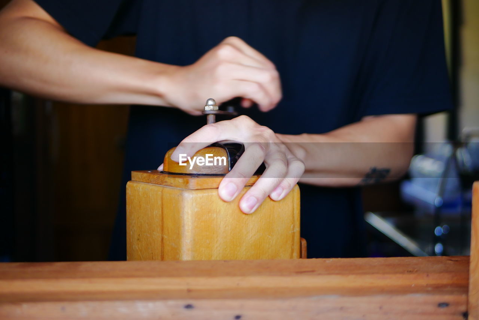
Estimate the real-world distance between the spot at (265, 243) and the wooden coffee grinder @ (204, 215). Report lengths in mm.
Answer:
64 mm.
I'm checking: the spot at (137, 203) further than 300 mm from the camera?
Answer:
Yes.
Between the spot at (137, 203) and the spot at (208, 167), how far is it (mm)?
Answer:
74 mm.
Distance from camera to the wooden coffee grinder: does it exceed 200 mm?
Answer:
Yes.
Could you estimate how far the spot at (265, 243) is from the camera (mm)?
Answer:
502 mm.
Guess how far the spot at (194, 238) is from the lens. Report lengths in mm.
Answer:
468 mm.
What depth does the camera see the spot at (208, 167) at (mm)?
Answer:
489 mm.
